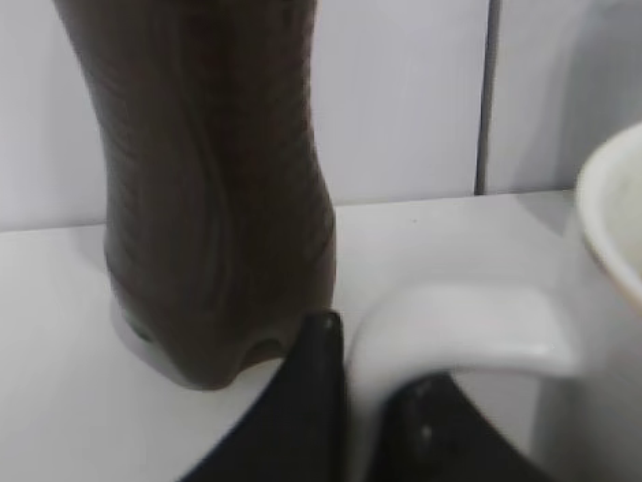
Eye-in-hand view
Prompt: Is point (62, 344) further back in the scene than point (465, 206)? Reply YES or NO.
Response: NO

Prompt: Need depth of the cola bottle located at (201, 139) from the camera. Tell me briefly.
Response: It's 143 mm away.

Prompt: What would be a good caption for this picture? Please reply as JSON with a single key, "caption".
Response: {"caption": "A dark bottle-shaped object and a blurry white curved shape on a white surface"}

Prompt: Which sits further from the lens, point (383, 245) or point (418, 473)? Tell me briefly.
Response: Point (383, 245) is farther.

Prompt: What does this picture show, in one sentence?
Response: It shows a close-up of a dark brown, contoured bottle-like object standing on a white surface, with a blurry white object with a curved handle-like part in front of it.

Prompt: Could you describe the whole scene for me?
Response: A dark brown, bottle-shaped object with a curvy, ridged body stands on a white surface in front of a pale wall. In the foreground there is a blurry white curved shape, like a cup handle, next to a rounded white object on the right. Something dark and out of focus sits at the bottom of the view.

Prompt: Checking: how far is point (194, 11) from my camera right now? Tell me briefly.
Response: The depth is 125 mm.

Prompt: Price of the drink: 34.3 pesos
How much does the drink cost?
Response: The drink costs 34.3 pesos.

